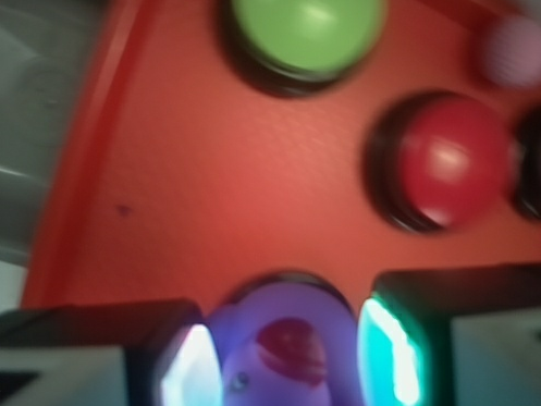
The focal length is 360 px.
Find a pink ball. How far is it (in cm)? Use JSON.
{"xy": [515, 51], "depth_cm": 19.6}
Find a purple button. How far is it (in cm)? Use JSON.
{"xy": [285, 299], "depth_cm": 17.8}
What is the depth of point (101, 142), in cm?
17.5
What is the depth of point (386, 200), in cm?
20.8
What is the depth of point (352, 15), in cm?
16.7
